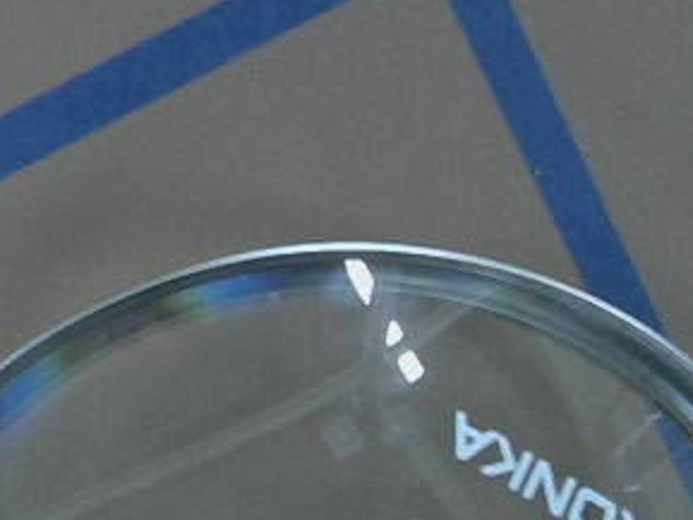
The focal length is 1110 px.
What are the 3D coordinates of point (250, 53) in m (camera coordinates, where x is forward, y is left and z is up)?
(0.198, 0.017, 0.037)

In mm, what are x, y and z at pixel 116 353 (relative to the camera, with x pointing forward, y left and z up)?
(200, 42, -17)

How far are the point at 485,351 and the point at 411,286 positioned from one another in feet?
0.060

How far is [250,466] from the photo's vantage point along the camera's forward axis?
0.202 meters

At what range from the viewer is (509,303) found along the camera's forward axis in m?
0.205

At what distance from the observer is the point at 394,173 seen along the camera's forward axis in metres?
0.204

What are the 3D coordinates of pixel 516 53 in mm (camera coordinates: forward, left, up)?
(204, -31, 37)

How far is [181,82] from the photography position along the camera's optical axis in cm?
19.7

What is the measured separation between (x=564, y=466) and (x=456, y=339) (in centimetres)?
3.1

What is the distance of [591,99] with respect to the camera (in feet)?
0.677

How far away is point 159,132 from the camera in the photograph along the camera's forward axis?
7.80 inches

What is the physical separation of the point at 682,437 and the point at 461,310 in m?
0.048

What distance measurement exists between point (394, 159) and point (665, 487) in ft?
0.261

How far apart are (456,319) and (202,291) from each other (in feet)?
0.154

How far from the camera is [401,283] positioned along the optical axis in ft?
0.671

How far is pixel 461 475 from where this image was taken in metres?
0.205

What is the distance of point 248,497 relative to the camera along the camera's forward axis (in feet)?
0.663

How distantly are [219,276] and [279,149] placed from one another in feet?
0.084
